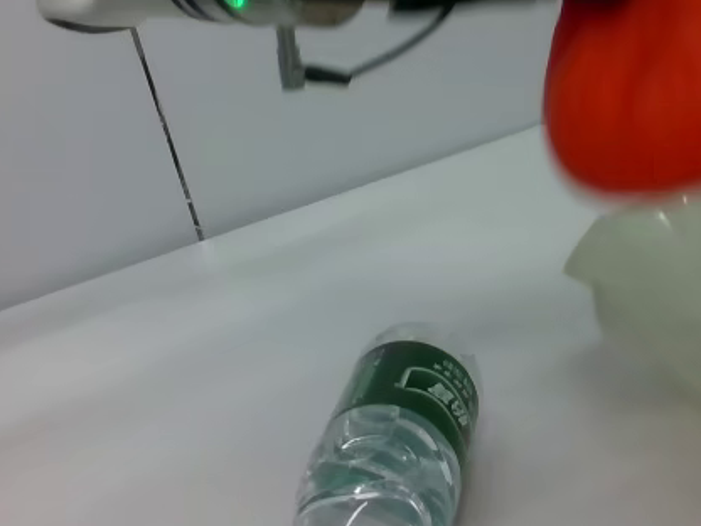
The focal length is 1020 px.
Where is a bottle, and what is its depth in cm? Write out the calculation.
Pixel: (379, 489)
Edge pixels: (322, 438), (462, 468)
Apparent size = sqrt((462 - 322)^2 + (468 - 438)^2) = 143 px
Real size: about 5.7 cm
Distance = focal length * real size / apparent size = 1020 * 5.7 / 143 = 40.7 cm
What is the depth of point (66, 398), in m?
0.653
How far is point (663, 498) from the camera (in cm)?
40.9
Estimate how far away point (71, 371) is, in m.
0.695
